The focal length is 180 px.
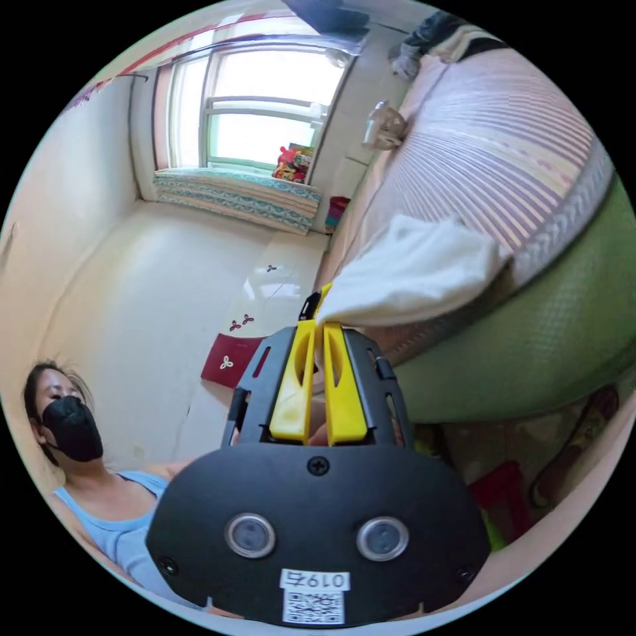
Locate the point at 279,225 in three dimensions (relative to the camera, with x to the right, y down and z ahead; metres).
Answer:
(-0.430, -1.099, 1.888)

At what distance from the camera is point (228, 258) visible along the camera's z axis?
1.64m

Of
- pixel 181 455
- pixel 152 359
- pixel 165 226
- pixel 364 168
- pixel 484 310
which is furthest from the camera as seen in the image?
pixel 165 226

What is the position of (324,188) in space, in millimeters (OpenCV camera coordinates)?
(73, -1344, 1565)

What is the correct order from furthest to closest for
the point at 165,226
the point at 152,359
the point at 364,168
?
1. the point at 165,226
2. the point at 364,168
3. the point at 152,359

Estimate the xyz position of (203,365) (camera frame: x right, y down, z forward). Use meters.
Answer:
(-0.832, 0.301, 1.176)

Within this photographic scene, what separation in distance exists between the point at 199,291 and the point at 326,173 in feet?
5.25

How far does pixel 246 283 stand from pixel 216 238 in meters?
0.75

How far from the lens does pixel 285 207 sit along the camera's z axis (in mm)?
1699

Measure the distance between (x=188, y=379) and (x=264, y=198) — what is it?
1.82 m

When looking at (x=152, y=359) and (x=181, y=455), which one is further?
(x=152, y=359)

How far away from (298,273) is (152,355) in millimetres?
1425

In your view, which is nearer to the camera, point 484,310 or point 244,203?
point 484,310

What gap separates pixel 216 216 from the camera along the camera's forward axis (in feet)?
6.09

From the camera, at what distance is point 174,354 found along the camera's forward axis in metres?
1.15

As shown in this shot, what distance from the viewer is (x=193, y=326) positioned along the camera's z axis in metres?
1.28

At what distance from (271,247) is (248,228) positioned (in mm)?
444

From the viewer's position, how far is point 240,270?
1.61m

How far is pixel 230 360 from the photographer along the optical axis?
1.18 meters

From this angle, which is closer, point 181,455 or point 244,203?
point 181,455

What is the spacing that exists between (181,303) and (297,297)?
1016 mm

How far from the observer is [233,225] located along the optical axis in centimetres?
185.2

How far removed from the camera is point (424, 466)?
0.04 meters
